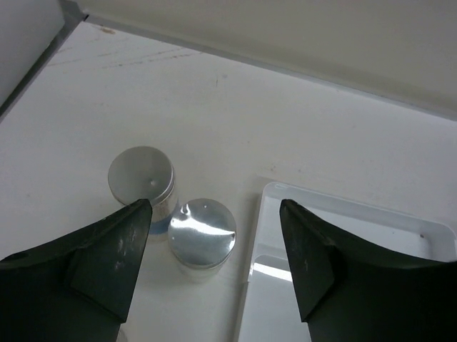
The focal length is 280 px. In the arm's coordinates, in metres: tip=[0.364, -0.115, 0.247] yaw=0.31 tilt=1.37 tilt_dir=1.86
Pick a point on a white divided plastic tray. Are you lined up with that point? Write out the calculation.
White divided plastic tray: at (268, 317)
Where the gripper would land if lowered straight down: (203, 245)
Error right in the image: about 0.093 m
Error up in the image: about -0.050 m
Image right, in the arm's axes = (cos(yaw), sin(yaw)) = (cos(0.31), sin(0.31)) = (0.952, 0.305)
Image up, in the arm's axes = (-sin(yaw), cos(yaw)) = (-0.305, 0.952)
Move = error right * image right + error up * image up = 0.093 * (0.952, 0.305) + (-0.050) * (-0.305, 0.952) = (0.104, -0.019) m
Target = tip + move = (0.364, -0.115) + (0.104, -0.019) = (0.468, -0.134) m
Distance to move = sqrt(0.104^2 + (-0.019)^2) = 0.106 m
Lined up (within 0.02 m)? 0.106 >= 0.02, so no
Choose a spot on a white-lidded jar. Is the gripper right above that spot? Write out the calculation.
White-lidded jar: at (141, 171)
Where the gripper would land if lowered straight down: (203, 245)
Error right in the image: about -0.056 m
Error up in the image: about 0.063 m
Image right, in the arm's axes = (cos(yaw), sin(yaw)) = (cos(0.31), sin(0.31)) = (0.952, 0.305)
Image up, in the arm's axes = (-sin(yaw), cos(yaw)) = (-0.305, 0.952)
Move = error right * image right + error up * image up = -0.056 * (0.952, 0.305) + 0.063 * (-0.305, 0.952) = (-0.073, 0.043) m
Target = tip + move = (0.364, -0.115) + (-0.073, 0.043) = (0.291, -0.072) m
Distance to move = sqrt((-0.073)^2 + 0.043^2) = 0.085 m
Lined up (within 0.02 m)? 0.085 >= 0.02, so no
